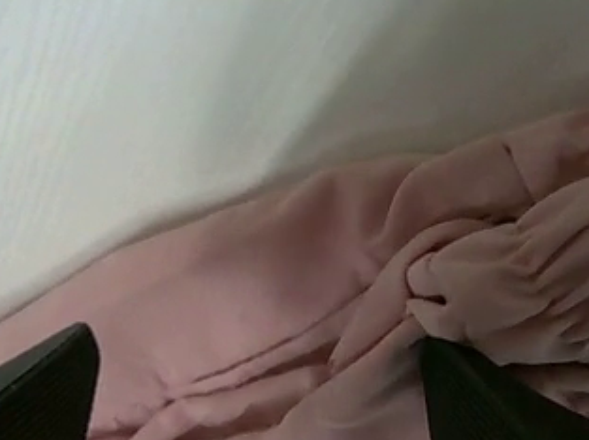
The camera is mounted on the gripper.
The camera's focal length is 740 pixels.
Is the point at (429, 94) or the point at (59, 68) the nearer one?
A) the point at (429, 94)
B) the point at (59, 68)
A) the point at (429, 94)

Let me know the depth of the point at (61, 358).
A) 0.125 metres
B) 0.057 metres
A) 0.125 metres

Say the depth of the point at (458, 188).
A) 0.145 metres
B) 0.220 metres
A) 0.145 metres

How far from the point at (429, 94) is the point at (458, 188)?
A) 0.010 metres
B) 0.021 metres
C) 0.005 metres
B) 0.021 metres

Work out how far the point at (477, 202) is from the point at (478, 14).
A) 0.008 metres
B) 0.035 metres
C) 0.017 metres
B) 0.035 metres

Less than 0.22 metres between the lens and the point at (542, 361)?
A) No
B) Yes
B) Yes

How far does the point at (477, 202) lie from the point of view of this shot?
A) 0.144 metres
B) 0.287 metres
A) 0.144 metres

